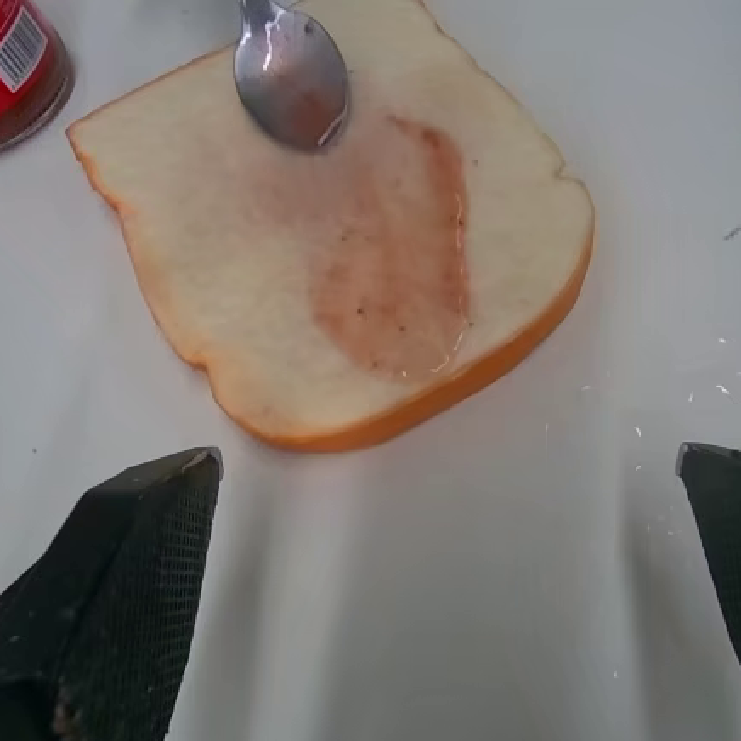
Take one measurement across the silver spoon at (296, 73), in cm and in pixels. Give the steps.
Physical size: about 2.9 cm
Opposite edges: (235, 73), (347, 73)
Size in pixels = 347 - 235 = 112 px
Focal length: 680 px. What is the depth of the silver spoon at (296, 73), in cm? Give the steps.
Distance from the camera = focal length * physical size / size in pixels = 680 * 2.9 / 112 = 17.6 cm
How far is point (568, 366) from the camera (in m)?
0.152
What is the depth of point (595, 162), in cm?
17.3
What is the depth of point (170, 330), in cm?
16.2
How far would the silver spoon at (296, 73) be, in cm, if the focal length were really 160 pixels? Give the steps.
Distance from the camera = focal length * physical size / size in pixels = 160 * 2.9 / 112 = 4.1 cm
